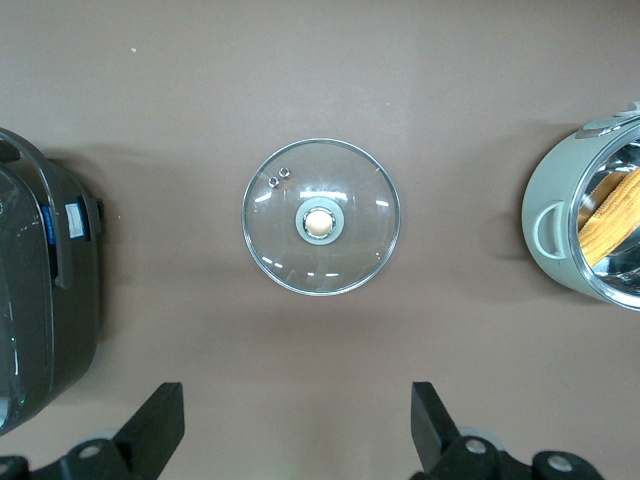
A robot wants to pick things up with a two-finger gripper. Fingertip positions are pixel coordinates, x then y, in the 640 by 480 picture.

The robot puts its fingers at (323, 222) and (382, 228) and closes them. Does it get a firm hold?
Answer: No

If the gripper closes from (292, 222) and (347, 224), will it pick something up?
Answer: Yes

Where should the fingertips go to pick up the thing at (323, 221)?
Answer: [[290, 216], [349, 224]]

